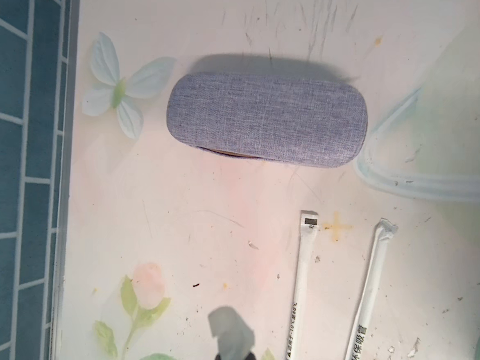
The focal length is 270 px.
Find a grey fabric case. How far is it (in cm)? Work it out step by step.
Pixel: (269, 119)
Edge pixels: (168, 104), (366, 129)
Apparent size = √((366 - 168)² + (129 - 104)²) = 200 px
Real size ≈ 16.0 cm
Distance from the camera = focal length · real size / apparent size = 270 · 16.0 / 200 = 21.6 cm
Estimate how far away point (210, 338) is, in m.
0.263
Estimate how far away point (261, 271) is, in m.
0.249
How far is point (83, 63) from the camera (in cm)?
30.4
